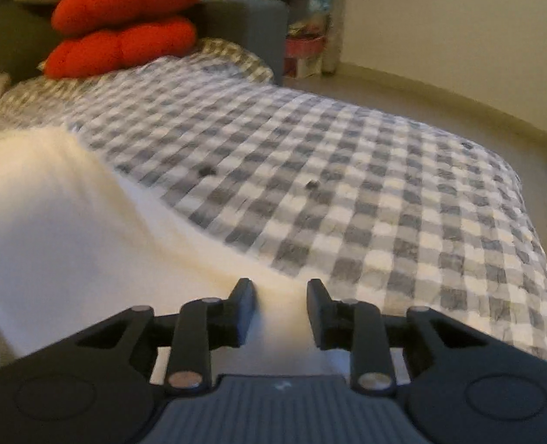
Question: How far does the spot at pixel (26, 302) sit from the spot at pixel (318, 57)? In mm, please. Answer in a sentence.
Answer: As the crow flies, the spot at pixel (318, 57) to the spot at pixel (26, 302) is 2138 millimetres.

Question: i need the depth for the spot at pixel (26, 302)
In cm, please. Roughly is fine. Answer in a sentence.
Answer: The depth of the spot at pixel (26, 302) is 15 centimetres.

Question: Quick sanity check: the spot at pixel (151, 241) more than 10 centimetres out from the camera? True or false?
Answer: True

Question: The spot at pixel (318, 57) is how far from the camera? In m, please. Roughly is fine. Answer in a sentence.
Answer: The spot at pixel (318, 57) sits 1.91 metres from the camera.

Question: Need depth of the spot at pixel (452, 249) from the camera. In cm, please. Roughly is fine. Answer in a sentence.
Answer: The range from the camera to the spot at pixel (452, 249) is 20 centimetres.

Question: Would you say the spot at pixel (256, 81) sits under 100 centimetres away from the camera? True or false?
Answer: True

